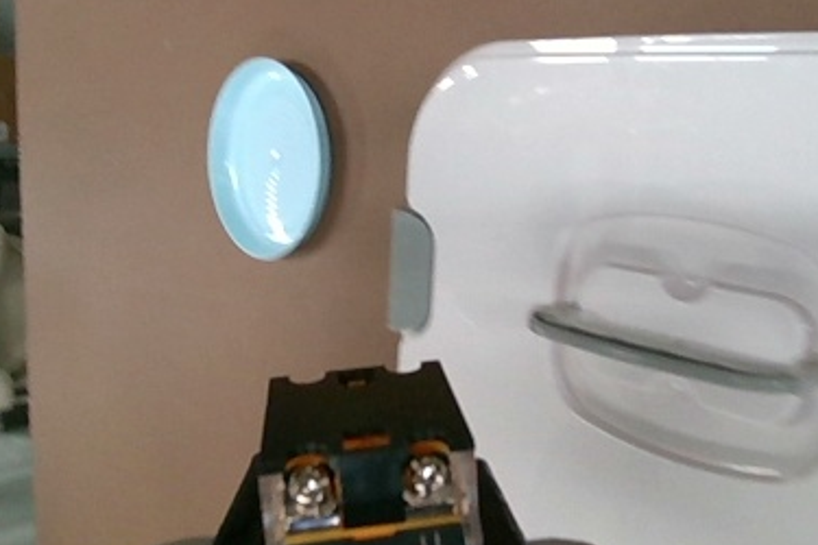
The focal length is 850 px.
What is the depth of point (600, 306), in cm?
36.2
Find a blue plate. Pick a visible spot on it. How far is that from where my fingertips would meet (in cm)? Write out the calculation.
Where the fingertips would meet: pixel (374, 498), depth ~ 16.4 cm
Blue plate: pixel (267, 138), depth ~ 79.0 cm
Ahead = object depth - fingertip depth = 79.0 - 16.4 = 62.6 cm
Right of the fingertips ~ -14.2 cm
Down from the fingertips ~ -10.9 cm
Total distance = sqrt(ahead**2 + right**2 + down**2) = sqrt(62.6**2 + (-14.2)**2 + (-10.9)**2) = 65.1 cm
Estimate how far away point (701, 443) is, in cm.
33.3
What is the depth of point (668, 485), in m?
0.34
